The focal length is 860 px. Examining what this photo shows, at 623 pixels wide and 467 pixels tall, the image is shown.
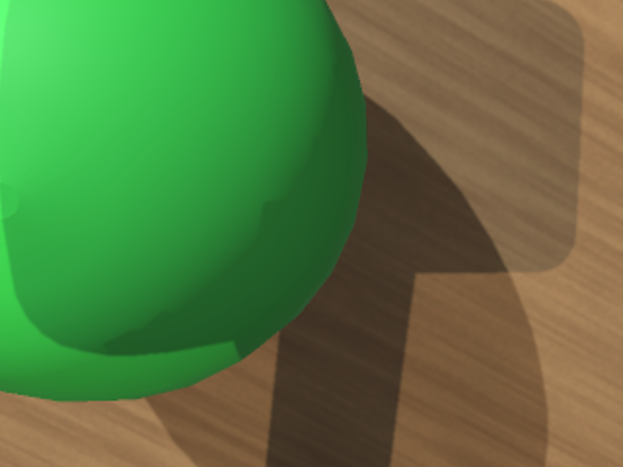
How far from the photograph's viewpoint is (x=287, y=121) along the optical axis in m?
0.06

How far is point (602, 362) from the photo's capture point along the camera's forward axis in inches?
3.91

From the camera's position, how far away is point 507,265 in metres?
0.10

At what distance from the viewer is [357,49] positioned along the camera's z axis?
0.09 metres

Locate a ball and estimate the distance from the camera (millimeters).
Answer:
(84, 139), 54 millimeters

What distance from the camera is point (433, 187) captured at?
0.10 m

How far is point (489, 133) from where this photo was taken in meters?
0.09

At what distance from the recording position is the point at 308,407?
10.4 centimetres

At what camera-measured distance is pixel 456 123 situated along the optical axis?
9.3cm
